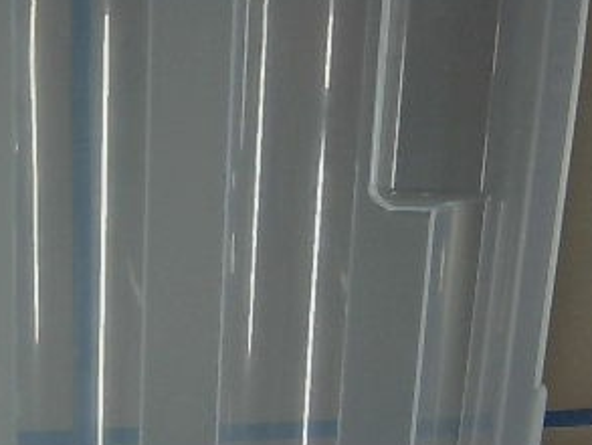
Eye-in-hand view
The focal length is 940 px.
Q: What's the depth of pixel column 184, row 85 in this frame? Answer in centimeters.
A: 44.7 cm.
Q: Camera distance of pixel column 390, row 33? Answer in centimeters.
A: 46.2 cm.
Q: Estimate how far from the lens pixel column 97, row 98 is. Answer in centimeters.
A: 44.0 cm.
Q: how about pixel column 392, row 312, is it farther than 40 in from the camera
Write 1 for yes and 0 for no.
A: 0
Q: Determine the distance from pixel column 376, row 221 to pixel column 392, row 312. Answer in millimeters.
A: 51 mm.
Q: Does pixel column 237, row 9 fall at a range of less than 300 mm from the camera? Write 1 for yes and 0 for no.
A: 0
